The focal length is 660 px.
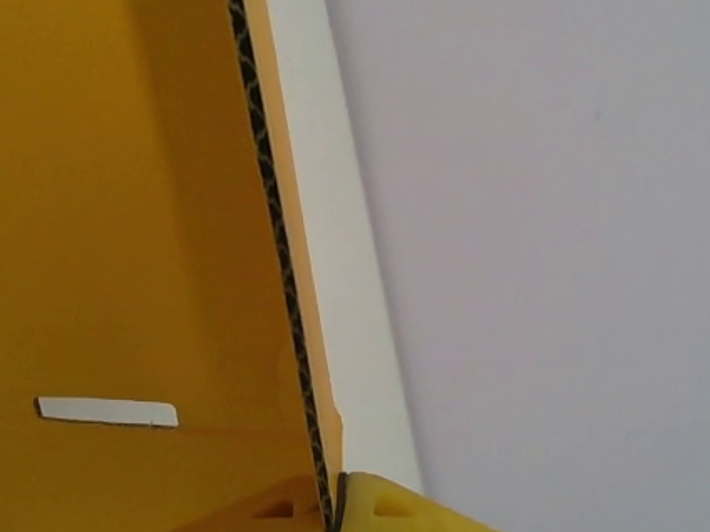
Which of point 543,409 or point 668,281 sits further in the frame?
point 543,409

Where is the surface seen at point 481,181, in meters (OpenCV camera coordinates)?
(0.089, -0.060, 0.466)

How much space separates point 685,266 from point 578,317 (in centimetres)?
7.8

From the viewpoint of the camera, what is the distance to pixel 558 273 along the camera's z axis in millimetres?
466

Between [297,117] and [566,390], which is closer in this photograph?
[297,117]

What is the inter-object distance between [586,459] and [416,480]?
144 mm

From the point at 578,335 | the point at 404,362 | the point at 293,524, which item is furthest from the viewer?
the point at 404,362

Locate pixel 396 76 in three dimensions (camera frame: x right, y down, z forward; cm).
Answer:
(2.9, -13.5, 46.5)

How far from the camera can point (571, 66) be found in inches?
16.36

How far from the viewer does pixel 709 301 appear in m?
0.430

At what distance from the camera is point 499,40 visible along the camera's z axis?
428 millimetres

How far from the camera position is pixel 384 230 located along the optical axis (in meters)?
0.512

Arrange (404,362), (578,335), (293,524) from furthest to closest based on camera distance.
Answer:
(404,362) > (578,335) > (293,524)

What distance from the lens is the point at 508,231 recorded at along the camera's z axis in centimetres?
47.1

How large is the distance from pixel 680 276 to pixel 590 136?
110 millimetres

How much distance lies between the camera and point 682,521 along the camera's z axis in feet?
1.613

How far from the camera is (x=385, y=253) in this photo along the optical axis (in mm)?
519

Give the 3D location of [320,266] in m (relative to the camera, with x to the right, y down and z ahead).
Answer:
(-0.023, 0.001, 0.432)

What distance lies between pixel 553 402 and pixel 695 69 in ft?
0.829

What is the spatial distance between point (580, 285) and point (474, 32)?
18.7 cm

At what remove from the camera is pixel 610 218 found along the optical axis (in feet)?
1.438

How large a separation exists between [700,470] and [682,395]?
61 mm
